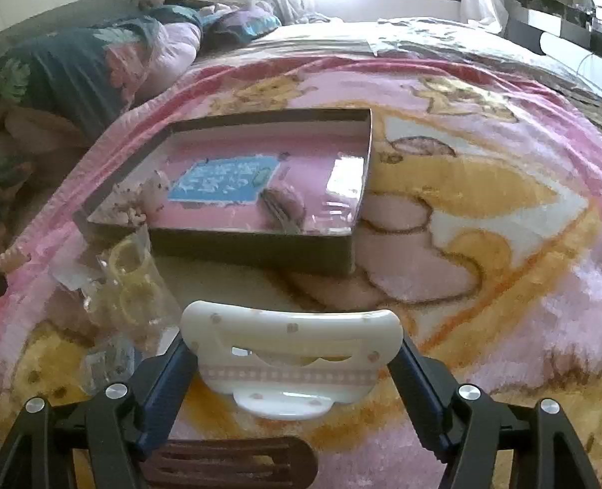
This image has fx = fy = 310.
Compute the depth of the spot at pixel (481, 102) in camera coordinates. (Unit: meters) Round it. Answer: Approximately 0.42 meters.
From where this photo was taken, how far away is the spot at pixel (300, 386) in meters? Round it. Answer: About 0.09 meters.
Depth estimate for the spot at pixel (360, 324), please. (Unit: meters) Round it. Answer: It's 0.09 meters away.
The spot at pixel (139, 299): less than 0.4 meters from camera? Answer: Yes
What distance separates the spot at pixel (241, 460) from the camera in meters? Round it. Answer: Approximately 0.13 meters.
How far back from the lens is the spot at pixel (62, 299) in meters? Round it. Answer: The depth is 0.24 meters.
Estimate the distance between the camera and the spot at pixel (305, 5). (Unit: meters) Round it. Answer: Maybe 2.03 meters.
